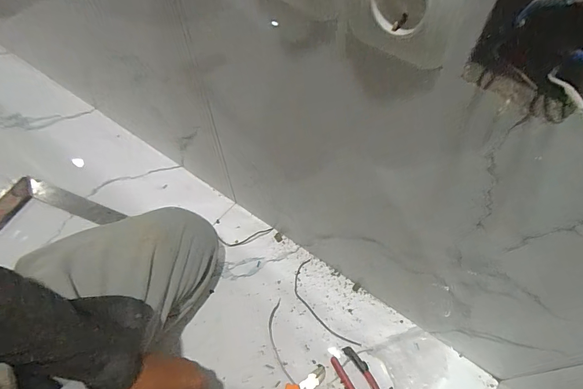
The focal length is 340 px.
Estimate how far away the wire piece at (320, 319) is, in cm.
61.9
